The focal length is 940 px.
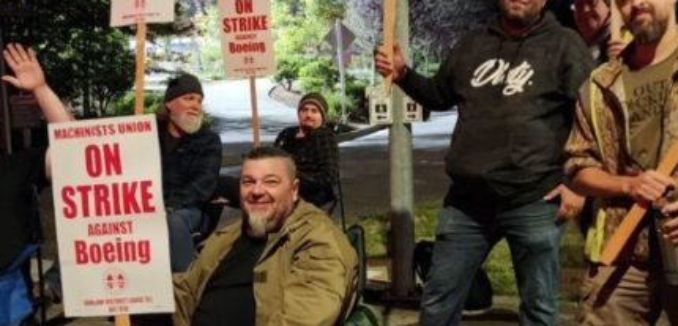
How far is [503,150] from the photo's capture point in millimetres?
3890

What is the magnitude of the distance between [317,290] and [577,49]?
1.60 metres

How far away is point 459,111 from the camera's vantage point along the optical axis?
160 inches

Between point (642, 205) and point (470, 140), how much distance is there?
136 centimetres

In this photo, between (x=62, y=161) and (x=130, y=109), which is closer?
(x=62, y=161)

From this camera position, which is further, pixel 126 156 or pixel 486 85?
pixel 486 85

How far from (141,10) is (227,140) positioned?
52.3ft

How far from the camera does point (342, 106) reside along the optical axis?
2358 centimetres

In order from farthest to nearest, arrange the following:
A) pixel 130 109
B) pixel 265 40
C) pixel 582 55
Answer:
1. pixel 130 109
2. pixel 265 40
3. pixel 582 55

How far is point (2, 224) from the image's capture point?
424 centimetres

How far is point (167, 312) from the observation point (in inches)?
121

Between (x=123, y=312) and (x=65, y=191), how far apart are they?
420 millimetres

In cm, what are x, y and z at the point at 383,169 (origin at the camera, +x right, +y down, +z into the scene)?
(69, 10, 1443)

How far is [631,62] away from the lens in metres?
2.87

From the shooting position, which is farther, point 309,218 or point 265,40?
point 265,40

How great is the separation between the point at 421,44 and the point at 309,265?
39.0 meters

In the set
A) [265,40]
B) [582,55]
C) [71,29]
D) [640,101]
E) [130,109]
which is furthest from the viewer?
[130,109]

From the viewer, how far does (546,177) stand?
391 centimetres

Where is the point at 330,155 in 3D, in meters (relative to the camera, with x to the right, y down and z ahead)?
(-0.06, -0.06, 6.90)

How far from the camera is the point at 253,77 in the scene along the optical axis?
6910mm

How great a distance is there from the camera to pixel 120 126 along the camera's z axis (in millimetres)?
2860

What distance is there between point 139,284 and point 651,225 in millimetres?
1574

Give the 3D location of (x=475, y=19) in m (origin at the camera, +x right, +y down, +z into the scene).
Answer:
(7.82, -8.23, 53.44)
